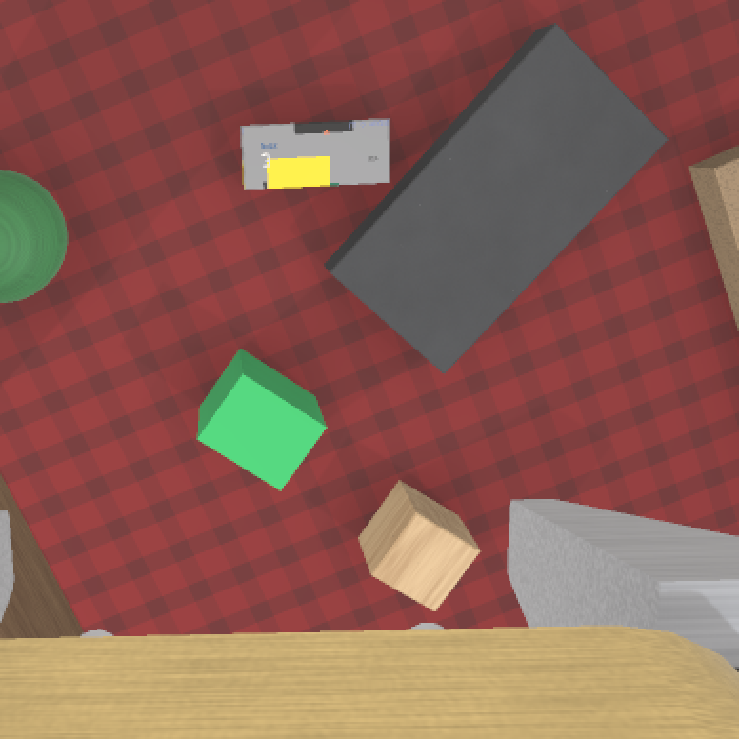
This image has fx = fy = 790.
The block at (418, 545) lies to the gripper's right.
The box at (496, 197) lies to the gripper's right.
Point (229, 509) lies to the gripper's left.
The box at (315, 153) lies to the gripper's right.
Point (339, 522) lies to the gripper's right.
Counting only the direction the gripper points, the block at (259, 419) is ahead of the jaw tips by 262 millimeters.
